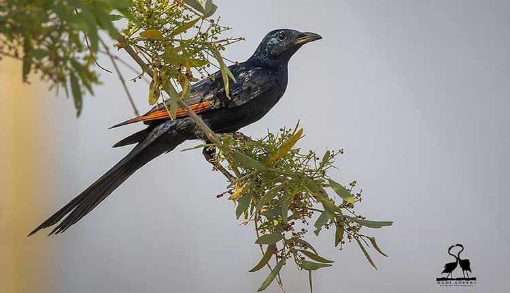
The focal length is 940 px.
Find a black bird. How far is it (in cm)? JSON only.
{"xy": [210, 109], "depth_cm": 72.0}
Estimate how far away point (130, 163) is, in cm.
69.0
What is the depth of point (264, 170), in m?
0.571
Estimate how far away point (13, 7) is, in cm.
37.6
